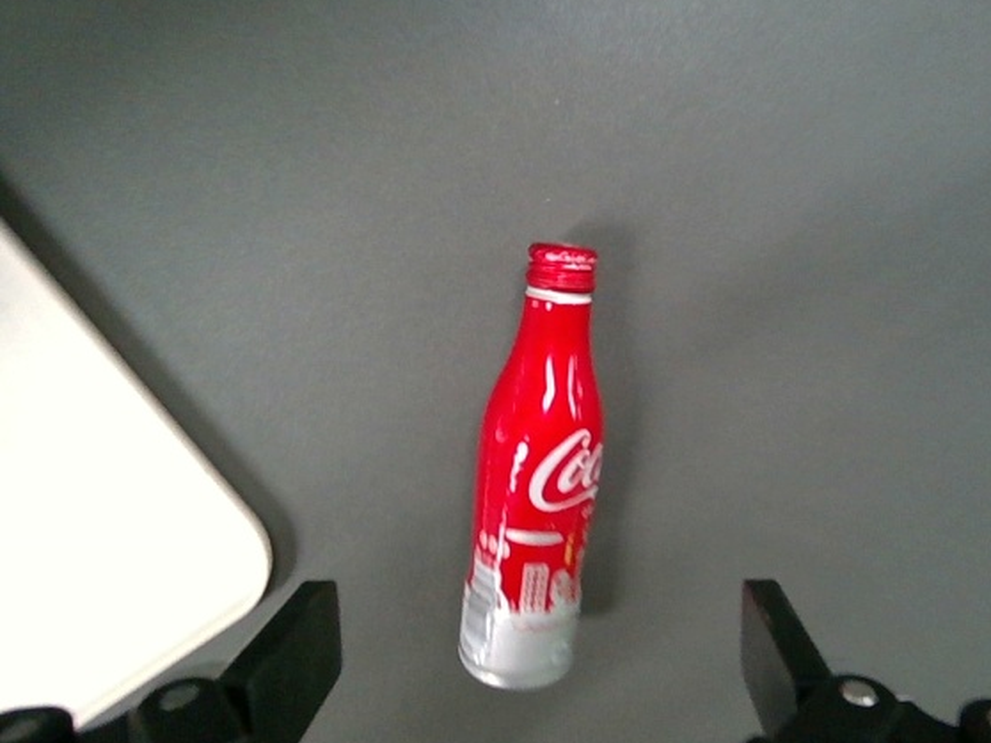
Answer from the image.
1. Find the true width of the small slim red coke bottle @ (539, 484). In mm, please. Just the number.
48
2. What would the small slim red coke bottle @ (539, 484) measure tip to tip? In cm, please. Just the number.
18.1
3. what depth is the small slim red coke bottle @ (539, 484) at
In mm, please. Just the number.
257
